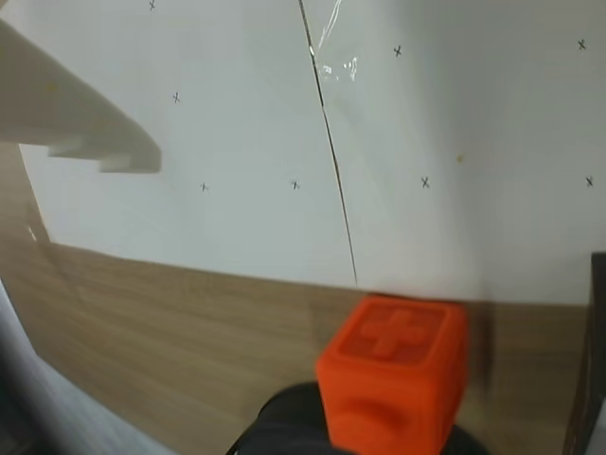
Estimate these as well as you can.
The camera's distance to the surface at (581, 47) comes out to 93mm.
